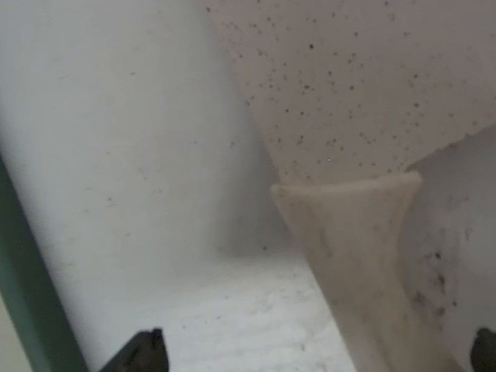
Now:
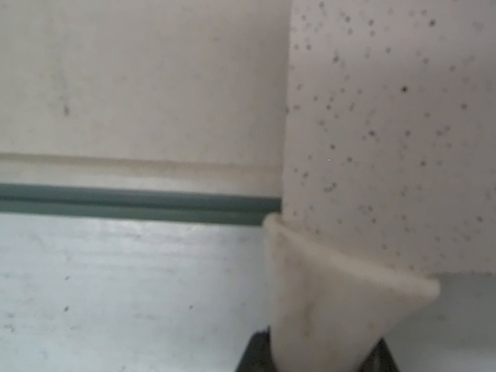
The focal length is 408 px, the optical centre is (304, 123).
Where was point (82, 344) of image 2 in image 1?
out of view
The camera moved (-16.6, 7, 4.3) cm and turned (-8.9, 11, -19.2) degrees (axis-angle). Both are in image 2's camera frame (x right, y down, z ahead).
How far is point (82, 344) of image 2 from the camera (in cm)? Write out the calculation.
Same point in image 1: out of view, so can't triangulate
Estimated depth ~ 10.4 cm
